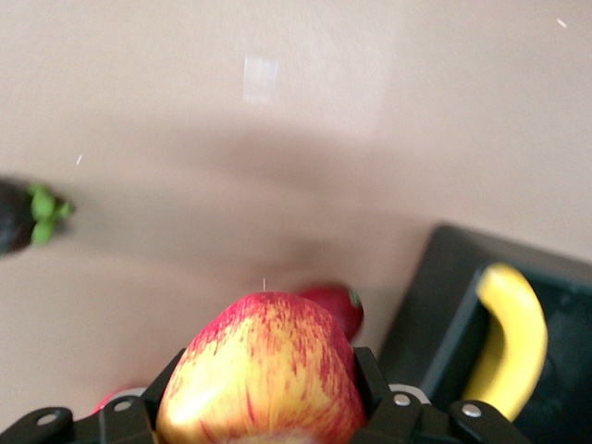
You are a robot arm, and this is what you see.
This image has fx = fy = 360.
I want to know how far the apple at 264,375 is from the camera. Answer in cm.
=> 10.1 cm.
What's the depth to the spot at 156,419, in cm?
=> 11.0 cm.
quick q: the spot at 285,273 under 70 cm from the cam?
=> Yep.
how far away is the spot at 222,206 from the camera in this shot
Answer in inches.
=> 11.5 in.
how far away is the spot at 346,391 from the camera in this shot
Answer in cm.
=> 11.0 cm.
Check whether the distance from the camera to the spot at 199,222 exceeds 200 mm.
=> Yep.
